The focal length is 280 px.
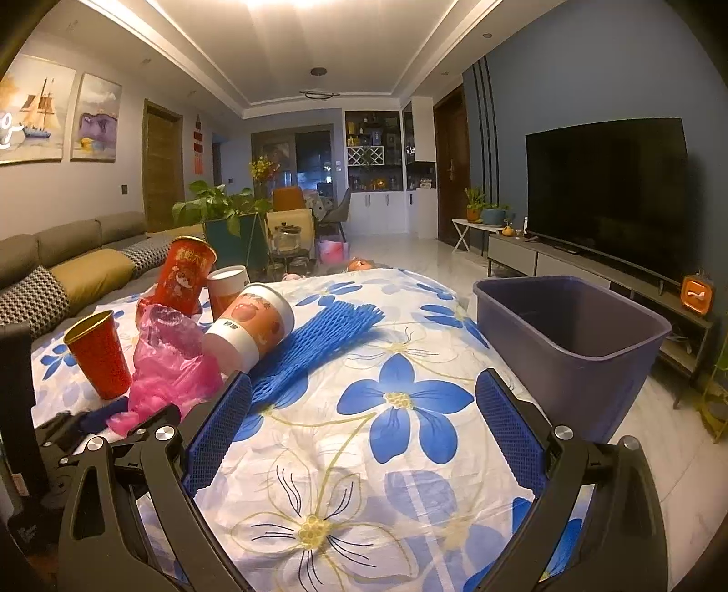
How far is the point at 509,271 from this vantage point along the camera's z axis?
213.9 centimetres

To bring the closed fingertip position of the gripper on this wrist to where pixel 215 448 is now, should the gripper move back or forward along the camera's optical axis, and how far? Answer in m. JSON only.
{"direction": "back", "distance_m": 0.057}

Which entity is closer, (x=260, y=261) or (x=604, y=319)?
(x=604, y=319)

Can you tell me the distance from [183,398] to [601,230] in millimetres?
1929

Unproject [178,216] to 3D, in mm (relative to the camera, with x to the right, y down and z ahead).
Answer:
(-456, -203, 561)

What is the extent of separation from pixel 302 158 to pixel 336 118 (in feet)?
3.041

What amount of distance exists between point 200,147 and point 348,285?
4195 mm

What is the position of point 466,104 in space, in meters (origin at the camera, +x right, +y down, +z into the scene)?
(1.247, -2.371, 2.661)

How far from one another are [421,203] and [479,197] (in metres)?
1.751

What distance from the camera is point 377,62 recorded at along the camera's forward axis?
2705mm

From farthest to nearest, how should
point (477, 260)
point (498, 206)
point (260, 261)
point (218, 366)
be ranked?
point (477, 260) → point (498, 206) → point (260, 261) → point (218, 366)

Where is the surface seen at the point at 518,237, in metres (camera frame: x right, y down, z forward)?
(1.248, -0.500, 2.005)

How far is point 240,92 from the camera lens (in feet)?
10.046

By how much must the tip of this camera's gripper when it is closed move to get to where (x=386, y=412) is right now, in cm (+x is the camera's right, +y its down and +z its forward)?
(1.5, 4.1, 5.2)

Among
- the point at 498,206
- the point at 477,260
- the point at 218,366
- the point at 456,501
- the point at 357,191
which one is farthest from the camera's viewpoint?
the point at 357,191

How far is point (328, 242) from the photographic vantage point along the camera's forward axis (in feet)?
7.490

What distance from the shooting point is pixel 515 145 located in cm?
204.7

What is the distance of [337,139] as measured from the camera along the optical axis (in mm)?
4317

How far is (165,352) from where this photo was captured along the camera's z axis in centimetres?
21.8

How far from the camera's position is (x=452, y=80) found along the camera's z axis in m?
2.800

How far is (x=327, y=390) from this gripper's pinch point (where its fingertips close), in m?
0.091

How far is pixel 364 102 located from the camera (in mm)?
3998

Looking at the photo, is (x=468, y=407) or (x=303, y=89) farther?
(x=303, y=89)

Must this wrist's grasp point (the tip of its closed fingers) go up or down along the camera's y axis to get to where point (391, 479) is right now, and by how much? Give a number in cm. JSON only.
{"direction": "down", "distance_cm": 6.7}

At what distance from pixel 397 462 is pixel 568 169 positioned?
6.673ft

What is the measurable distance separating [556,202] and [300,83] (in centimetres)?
377.5

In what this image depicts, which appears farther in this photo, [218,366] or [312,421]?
[218,366]
